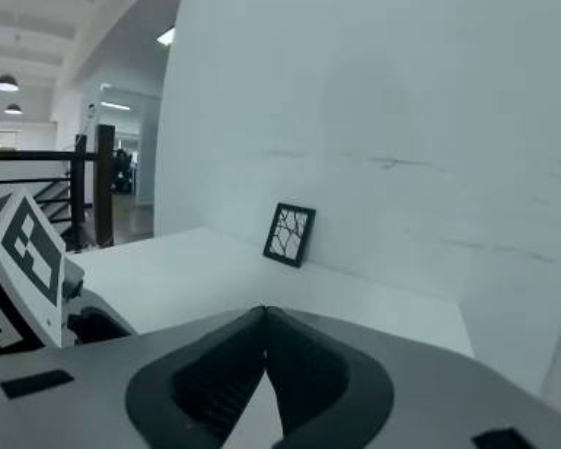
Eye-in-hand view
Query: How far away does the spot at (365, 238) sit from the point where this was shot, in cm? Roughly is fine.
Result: 51 cm
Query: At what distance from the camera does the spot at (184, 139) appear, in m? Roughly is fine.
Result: 0.83 m
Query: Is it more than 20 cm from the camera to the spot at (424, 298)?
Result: yes
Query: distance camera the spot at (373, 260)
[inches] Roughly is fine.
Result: 20 in
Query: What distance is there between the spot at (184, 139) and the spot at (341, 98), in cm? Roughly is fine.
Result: 66 cm
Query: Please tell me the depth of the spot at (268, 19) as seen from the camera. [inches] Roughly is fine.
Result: 22 in
